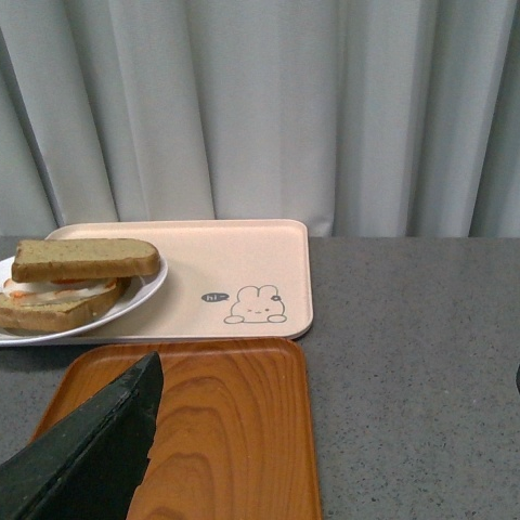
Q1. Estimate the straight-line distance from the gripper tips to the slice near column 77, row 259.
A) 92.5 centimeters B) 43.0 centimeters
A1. B

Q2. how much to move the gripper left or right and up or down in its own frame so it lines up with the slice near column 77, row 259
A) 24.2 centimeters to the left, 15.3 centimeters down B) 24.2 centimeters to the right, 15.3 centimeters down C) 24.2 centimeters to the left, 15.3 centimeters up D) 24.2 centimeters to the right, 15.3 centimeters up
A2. A

